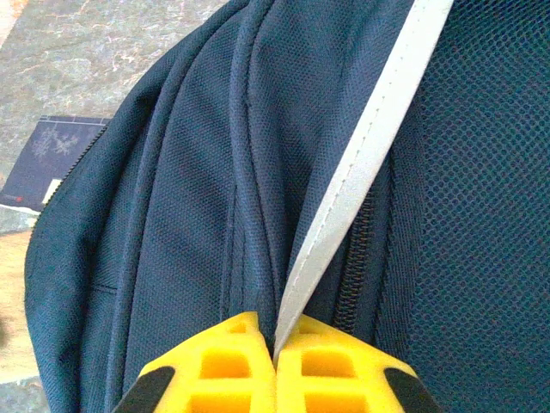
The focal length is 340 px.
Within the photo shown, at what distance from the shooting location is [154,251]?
103 millimetres

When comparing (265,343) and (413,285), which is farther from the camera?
(413,285)

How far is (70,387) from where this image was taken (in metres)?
0.117

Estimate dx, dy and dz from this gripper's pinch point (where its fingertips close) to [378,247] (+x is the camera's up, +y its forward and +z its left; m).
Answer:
(0.022, 0.006, -0.029)

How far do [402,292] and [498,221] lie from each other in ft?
0.123

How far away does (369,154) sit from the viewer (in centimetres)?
7.1

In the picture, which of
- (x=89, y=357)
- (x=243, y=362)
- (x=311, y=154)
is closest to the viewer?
(x=243, y=362)

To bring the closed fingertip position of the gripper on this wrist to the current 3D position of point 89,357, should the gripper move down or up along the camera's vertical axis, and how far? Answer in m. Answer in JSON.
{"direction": "down", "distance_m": 0.020}

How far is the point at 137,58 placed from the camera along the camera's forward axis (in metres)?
0.427

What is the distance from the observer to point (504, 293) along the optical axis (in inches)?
4.01

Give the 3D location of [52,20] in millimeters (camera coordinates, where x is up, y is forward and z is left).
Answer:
(285, 517, 351)

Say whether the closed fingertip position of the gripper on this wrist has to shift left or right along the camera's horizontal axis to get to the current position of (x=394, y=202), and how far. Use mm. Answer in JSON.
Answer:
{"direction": "right", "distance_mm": 34}

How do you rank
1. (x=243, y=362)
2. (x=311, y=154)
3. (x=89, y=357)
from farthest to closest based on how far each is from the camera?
1. (x=89, y=357)
2. (x=311, y=154)
3. (x=243, y=362)

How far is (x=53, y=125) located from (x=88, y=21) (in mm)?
168

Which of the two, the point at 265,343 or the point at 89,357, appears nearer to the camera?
the point at 265,343

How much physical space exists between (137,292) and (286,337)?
54 millimetres

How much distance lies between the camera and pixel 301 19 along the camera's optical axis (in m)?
0.096

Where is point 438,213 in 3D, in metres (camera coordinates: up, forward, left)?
(-0.003, 0.103, -0.049)

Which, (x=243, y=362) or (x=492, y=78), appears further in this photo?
(x=492, y=78)

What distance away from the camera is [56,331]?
11.8 cm

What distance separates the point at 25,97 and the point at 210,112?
0.534 meters

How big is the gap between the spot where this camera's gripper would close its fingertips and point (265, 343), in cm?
2.0

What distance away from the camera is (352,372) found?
0.219ft

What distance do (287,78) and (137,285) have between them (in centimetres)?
7.7

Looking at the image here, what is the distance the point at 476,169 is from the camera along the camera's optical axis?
4.12 inches

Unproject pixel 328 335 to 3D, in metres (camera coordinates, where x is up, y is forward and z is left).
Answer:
(-0.030, 0.076, -0.011)
